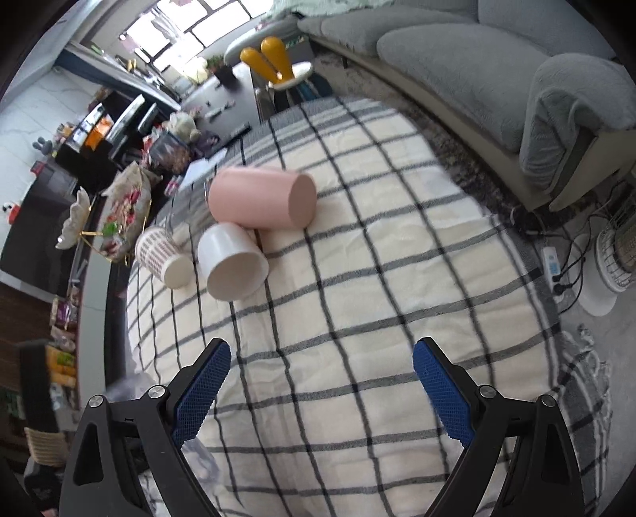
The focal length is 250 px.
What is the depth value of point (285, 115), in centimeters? approx. 36.0cm
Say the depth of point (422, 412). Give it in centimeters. approx. 16.4cm
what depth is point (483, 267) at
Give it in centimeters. approx. 18.1cm
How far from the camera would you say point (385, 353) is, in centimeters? approx. 19.4cm
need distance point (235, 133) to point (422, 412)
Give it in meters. approx. 0.725m
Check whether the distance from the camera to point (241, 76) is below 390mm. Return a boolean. false
